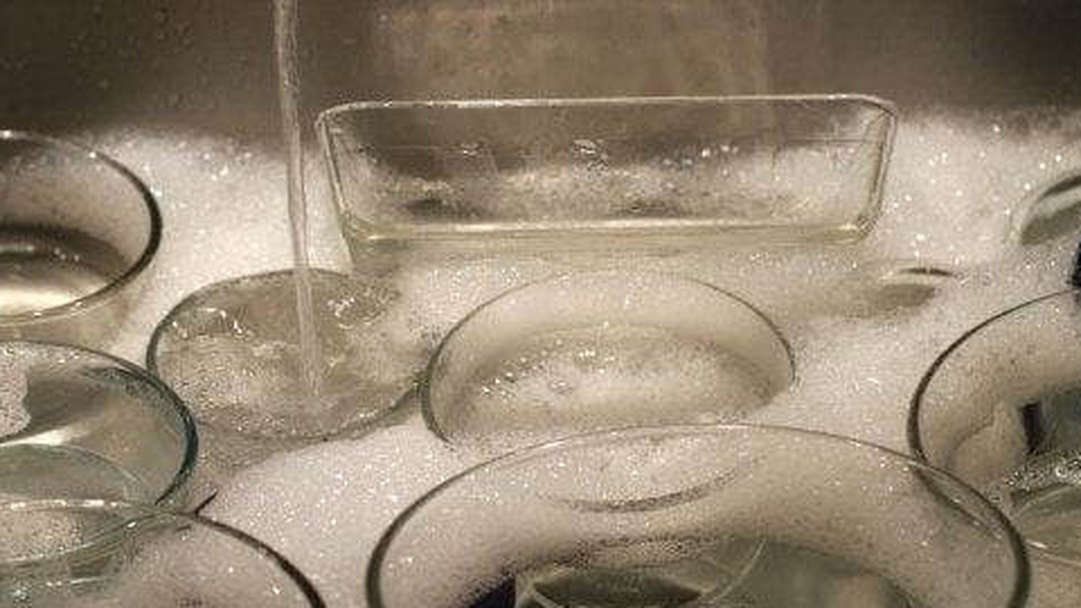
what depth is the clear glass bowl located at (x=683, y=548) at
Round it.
The scene depth at the clear glass bowl located at (x=683, y=548) is 34 inches.

